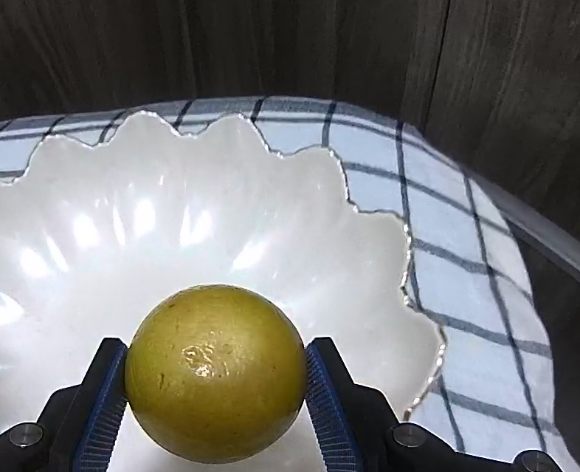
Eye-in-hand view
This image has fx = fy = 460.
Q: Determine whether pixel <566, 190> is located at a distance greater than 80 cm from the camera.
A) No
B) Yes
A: A
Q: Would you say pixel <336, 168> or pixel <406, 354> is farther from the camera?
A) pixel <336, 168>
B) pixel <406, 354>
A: A
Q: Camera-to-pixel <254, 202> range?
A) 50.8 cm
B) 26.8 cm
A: B
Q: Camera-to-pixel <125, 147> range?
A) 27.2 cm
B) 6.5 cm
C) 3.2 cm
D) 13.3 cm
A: A
